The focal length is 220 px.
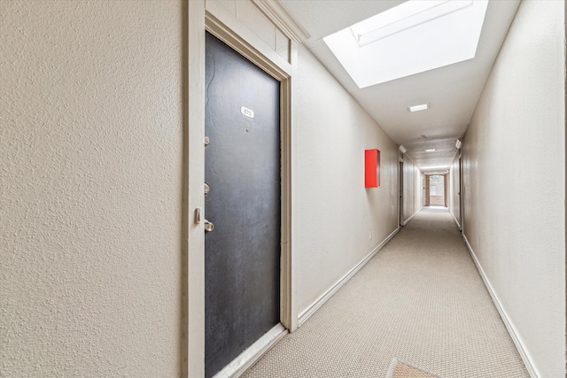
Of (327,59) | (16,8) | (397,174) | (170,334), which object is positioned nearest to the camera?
(16,8)

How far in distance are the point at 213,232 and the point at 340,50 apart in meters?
2.04

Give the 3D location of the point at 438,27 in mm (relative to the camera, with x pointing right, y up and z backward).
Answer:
(1377, 1444, -1997)

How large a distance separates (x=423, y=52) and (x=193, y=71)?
2261mm

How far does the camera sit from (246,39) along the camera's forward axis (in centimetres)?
130

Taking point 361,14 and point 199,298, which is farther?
point 361,14

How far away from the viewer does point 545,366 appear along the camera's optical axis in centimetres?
115

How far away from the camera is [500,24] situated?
163 cm

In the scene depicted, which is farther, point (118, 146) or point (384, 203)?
point (384, 203)

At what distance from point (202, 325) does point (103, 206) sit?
27.4 inches

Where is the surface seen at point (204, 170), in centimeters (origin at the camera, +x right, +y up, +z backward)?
(-39, 9, -110)

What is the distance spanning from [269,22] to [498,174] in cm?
230

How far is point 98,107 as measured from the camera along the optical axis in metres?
0.76

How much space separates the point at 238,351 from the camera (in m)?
1.38

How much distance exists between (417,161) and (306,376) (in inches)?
387

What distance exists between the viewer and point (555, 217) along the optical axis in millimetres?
1061

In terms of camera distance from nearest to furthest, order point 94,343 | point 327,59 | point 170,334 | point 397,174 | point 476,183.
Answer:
point 94,343 < point 170,334 < point 327,59 < point 476,183 < point 397,174

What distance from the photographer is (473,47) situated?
197cm

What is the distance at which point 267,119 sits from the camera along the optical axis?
5.19 feet

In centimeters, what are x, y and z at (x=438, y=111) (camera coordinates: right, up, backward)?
(242, 120, -349)

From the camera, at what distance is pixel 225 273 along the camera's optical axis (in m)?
1.28

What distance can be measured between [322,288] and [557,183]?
1.74 meters

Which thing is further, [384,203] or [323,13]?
[384,203]
